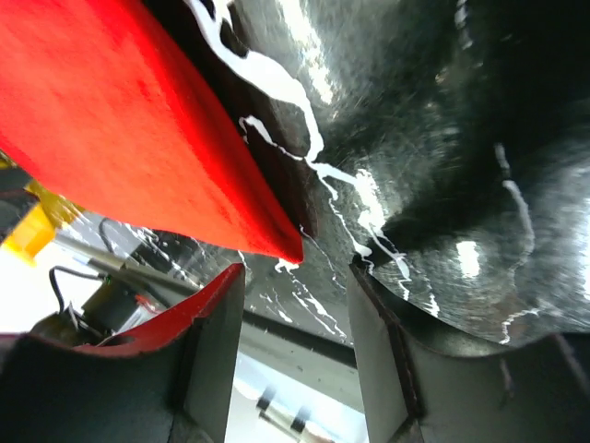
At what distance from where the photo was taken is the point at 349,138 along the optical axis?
9.8cm

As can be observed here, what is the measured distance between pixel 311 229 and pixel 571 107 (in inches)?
3.74

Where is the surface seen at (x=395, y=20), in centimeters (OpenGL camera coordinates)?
(1.9, 4.0, -6.9)

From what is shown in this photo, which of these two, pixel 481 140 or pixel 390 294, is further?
pixel 390 294

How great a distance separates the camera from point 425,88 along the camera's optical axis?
76mm

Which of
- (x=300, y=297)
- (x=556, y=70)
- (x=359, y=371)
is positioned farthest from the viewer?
(x=300, y=297)

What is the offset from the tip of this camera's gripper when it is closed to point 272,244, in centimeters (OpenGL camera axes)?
(-0.8, 1.2, 0.9)

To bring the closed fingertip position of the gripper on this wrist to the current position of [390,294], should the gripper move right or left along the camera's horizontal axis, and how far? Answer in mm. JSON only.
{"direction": "right", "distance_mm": 29}

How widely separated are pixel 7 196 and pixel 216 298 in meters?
0.228

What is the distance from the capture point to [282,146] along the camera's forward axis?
0.116 metres

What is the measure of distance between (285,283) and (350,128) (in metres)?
0.127

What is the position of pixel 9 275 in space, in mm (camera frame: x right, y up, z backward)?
(-555, -96, -685)

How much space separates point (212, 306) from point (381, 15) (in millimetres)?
80

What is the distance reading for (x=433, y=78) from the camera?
0.243 ft

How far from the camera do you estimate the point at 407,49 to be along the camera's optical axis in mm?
72

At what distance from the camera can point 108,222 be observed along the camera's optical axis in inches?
12.94

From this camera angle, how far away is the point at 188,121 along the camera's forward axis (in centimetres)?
10.1

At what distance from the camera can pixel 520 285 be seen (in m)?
0.106

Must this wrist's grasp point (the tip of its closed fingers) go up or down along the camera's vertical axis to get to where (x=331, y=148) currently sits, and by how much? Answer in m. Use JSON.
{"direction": "up", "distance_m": 0.042}

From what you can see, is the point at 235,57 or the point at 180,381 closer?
the point at 180,381

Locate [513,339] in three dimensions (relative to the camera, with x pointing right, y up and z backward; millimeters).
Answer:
(78, -41, -129)

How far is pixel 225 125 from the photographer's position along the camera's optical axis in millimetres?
111

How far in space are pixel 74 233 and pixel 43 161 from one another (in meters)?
0.319

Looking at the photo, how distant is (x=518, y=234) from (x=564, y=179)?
0.021m

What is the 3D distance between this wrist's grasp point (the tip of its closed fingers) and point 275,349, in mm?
219

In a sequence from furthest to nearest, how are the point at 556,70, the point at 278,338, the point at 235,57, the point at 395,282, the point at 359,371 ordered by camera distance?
1. the point at 278,338
2. the point at 395,282
3. the point at 359,371
4. the point at 235,57
5. the point at 556,70

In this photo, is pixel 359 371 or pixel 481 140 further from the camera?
pixel 359 371
